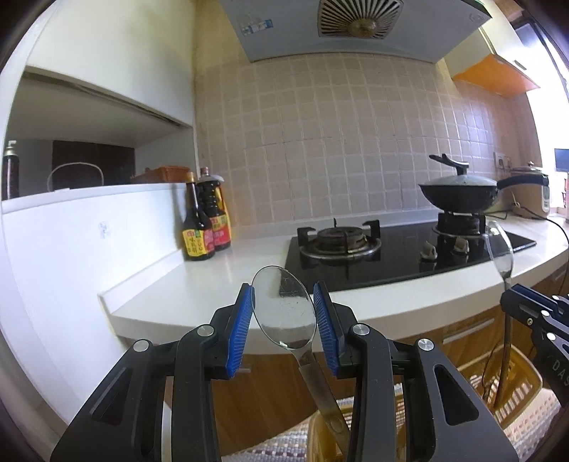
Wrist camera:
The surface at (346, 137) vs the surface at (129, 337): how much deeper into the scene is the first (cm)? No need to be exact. Approximately 44 cm.
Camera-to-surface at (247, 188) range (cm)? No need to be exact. The surface at (247, 188) sits about 83 cm away.
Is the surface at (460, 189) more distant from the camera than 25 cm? Yes
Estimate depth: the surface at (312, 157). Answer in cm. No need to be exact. Its depth is about 78 cm.
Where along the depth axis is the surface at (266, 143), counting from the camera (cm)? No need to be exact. About 78 cm.
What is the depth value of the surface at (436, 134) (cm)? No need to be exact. I'd say 70 cm.
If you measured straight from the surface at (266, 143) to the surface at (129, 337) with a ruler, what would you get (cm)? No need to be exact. Estimated: 76 cm.
